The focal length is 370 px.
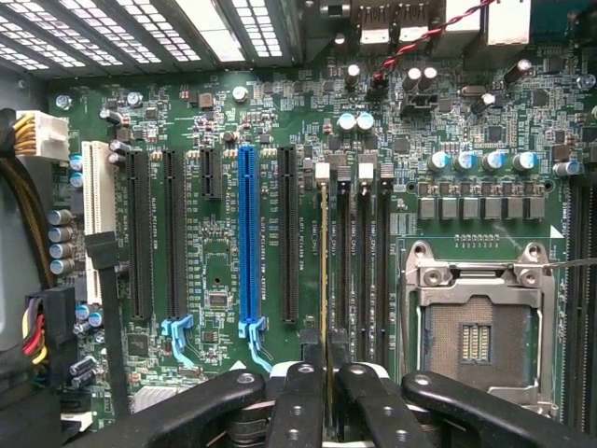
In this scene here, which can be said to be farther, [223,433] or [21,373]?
[21,373]

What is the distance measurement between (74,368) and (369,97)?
0.215 meters

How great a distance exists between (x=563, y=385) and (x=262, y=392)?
17.3cm

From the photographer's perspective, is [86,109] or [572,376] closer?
[572,376]

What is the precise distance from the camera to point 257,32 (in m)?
0.155

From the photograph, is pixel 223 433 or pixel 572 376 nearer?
pixel 223 433

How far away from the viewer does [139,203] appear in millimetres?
199

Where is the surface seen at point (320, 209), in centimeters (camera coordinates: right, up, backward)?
(1.2, 1.0, -19.0)

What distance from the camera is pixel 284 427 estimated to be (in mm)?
76

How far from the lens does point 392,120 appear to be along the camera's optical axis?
187 millimetres

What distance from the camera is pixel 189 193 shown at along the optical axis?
0.200 metres

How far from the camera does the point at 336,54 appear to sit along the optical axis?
0.188 m

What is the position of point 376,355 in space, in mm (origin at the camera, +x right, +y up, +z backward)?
(41, -66, -191)

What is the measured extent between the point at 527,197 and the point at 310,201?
109mm

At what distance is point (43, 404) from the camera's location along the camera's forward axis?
17.9 cm

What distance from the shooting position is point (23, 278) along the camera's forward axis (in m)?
0.197

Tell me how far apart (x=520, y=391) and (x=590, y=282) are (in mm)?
65

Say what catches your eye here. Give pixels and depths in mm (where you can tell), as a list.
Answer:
- ram (324, 281)
- motherboard (373, 168): 182 mm
- open processor socket (476, 327): 185 mm
